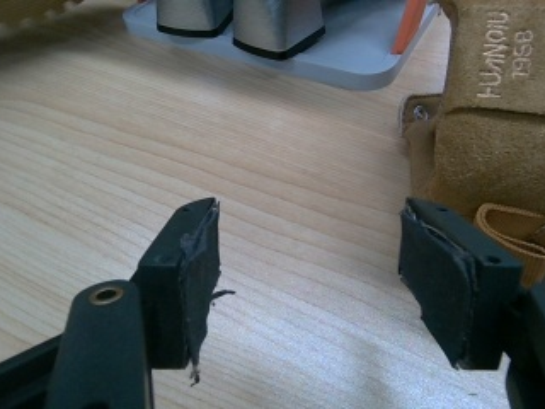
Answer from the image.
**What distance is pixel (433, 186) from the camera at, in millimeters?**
Around 115 millimeters

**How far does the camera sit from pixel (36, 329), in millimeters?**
Around 159 millimeters

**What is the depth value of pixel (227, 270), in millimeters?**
Around 168 millimeters

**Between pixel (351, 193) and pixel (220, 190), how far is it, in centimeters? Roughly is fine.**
Around 7 centimeters

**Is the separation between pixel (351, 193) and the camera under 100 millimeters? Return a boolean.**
False

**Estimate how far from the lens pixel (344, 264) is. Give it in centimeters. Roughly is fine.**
Around 16 centimeters

